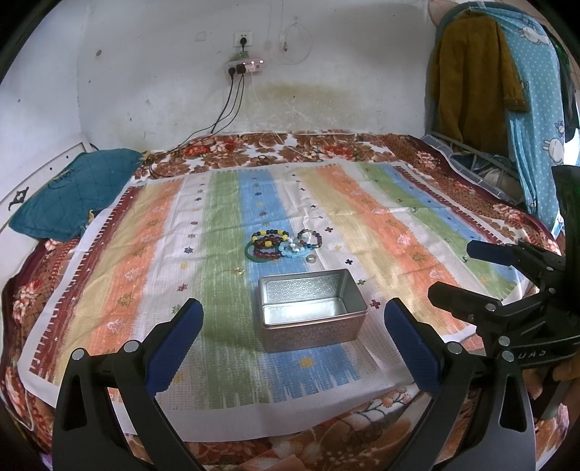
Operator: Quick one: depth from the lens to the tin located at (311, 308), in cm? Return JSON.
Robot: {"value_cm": 35.6}
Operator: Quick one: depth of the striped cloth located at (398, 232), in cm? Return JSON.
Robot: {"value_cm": 54.4}
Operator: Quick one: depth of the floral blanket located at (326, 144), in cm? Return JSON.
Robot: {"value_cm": 102.8}
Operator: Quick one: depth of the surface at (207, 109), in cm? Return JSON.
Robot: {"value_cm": 90.7}
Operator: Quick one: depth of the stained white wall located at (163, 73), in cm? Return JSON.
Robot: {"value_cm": 71.9}
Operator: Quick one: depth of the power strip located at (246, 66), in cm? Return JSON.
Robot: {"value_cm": 77.4}
